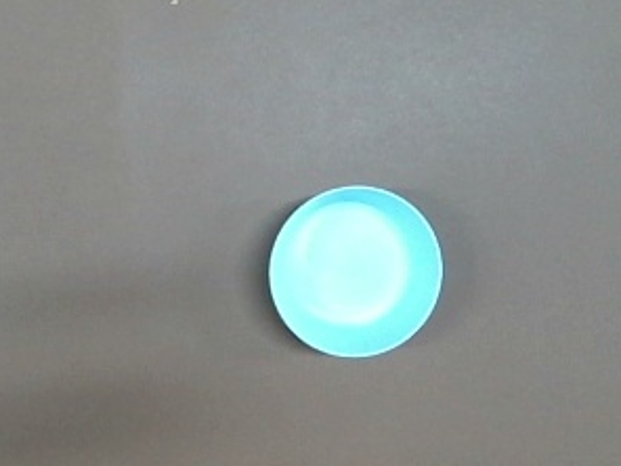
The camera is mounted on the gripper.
**What's the z-distance of the spot at pixel (189, 7) from the camera, in inches?**
Depth: 23 inches.

**Camera-to-spot at pixel (89, 397) range, in inches?**
Roughly 24 inches.

**Along the viewing direction, how far away is the spot at pixel (74, 378), in inches?**
It's 24 inches away.

**Estimate depth: the spot at pixel (202, 297). Use inches.**
Its depth is about 24 inches.

**What's the camera's distance to the spot at pixel (277, 89), in inches?**
About 23 inches from the camera.

**Give me the depth of the spot at pixel (187, 143). Use inches.**
23 inches.

